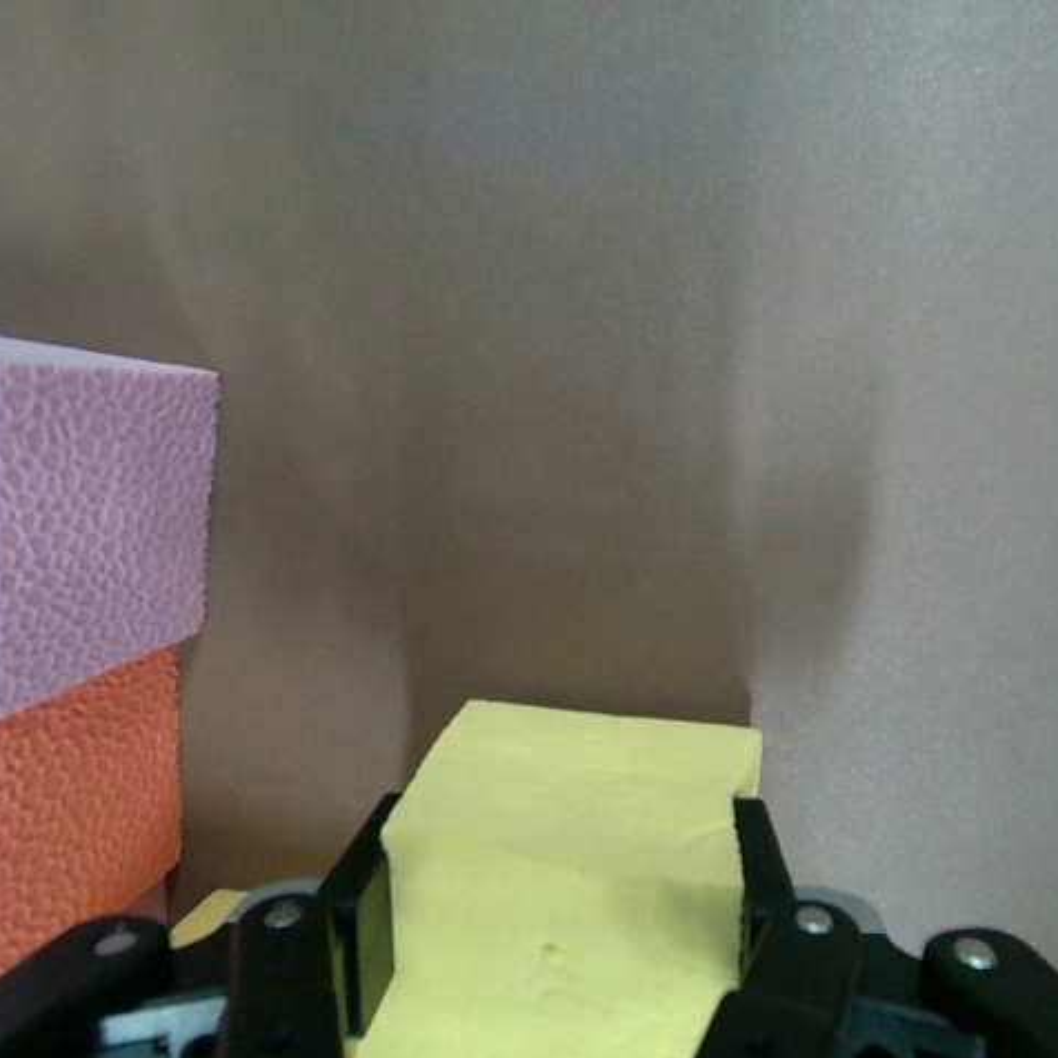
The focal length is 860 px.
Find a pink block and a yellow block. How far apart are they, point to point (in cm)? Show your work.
Pink block: at (58, 461), depth ≈ 14.5 cm
Yellow block: at (563, 850), depth ≈ 12.9 cm
Difference in the image plane ≈ 10.6 cm
Depth difference = 14.5 - 12.9 = 1.6 cm
Distance = √(difference in the image plane² + depth difference²) = √(10.6² + 1.6²) = 10.7 cm
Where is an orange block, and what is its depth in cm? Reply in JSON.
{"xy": [45, 812], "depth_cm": 16.1}
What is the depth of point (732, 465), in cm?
17.6
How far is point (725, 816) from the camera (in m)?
0.140
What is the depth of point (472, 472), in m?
0.182
